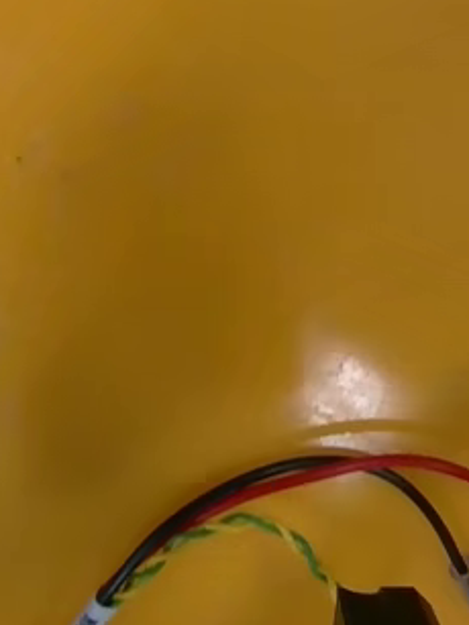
Where along the depth axis is pixel (235, 7), counting from the camera (centimeters)? Leave out the unit. 9.2
What depth would a depth sensor at the camera report for pixel (335, 174) (centimeters)? Leave out the unit. 10.6
distance from pixel (172, 522) to pixel (235, 7) (centimeters)? Leave out the unit. 8.2
Give me the range from the camera to pixel (439, 261). (Unit: centimeters) Leave out the unit. 11.5
How far is pixel (335, 174) away from pixel (333, 546) (centimeters)? Leave out the unit. 6.8
How far apart are pixel (427, 477) and pixel (384, 161) in real space, point to point (centimeters)? Leave out the unit. 5.7
In this picture, how far from the camera is pixel (172, 522) (centimeters)? Leave out the unit. 13.4
distance from camera to pixel (427, 477) (centimeters)? Leave out the unit. 13.7
